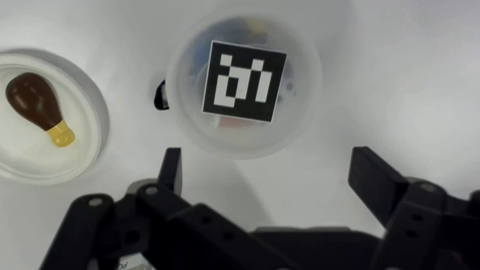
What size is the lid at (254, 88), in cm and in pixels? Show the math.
True size ≈ 12.1 cm
Edge pixels: (171, 61), (314, 108)
Size in the image = √((314 - 171)² + (108 - 61)²) = 151 px
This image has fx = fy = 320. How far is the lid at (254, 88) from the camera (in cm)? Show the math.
Depth = focal length × true size / size in the image = 320 × 12.1 / 151 = 25.6 cm
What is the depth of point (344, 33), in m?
0.30
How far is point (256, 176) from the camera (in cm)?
37.4
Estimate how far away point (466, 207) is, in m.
0.11
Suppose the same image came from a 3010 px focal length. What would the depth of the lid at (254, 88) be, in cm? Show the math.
Depth = focal length × true size / size in the image = 3010 × 12.1 / 151 = 241.2 cm
